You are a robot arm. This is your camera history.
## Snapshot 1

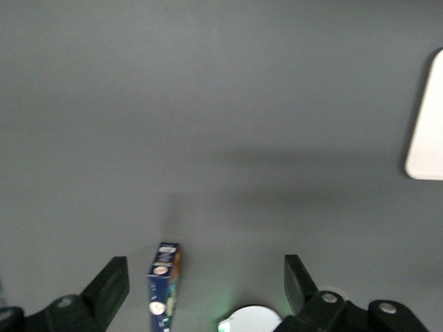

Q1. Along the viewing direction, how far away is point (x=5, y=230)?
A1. Approximately 61.6 cm

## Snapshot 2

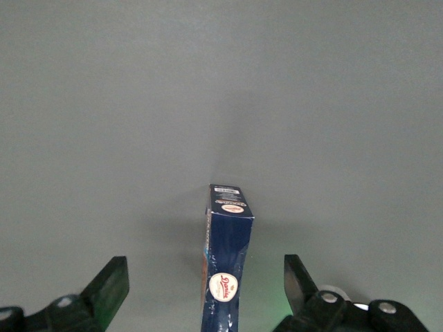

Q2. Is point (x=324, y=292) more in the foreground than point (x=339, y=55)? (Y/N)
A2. Y

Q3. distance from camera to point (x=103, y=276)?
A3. Approximately 12.5 cm

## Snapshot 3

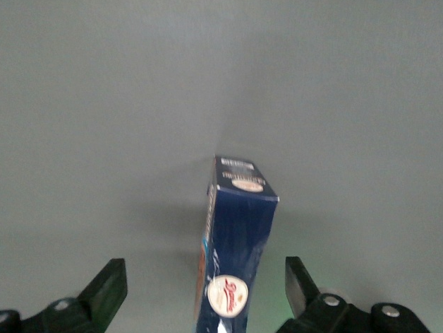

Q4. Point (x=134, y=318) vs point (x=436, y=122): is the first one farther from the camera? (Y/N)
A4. Y

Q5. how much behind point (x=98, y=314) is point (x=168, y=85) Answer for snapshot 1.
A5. Approximately 39.5 cm

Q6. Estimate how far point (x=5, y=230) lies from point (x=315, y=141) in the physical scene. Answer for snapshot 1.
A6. Approximately 71.9 cm

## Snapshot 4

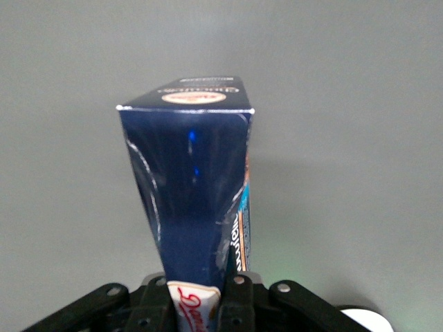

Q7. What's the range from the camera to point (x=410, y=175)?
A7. Approximately 40.4 cm

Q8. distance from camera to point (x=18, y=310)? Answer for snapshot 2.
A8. Approximately 10.0 cm

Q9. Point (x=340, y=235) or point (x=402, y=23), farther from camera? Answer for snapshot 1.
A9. Point (x=340, y=235)

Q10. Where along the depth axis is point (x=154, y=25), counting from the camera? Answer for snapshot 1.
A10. Approximately 47.6 cm

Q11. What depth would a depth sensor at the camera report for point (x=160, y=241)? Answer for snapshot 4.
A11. Approximately 9.0 cm

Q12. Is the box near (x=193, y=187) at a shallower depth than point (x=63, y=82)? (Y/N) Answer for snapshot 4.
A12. Y

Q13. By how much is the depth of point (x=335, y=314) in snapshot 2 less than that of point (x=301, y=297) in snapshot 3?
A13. 2.1 cm

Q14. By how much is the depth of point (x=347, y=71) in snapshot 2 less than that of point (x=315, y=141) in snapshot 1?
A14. 15.2 cm

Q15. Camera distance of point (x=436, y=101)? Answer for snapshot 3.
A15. Approximately 32.7 cm

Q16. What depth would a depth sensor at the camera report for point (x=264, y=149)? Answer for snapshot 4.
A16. Approximately 39.1 cm

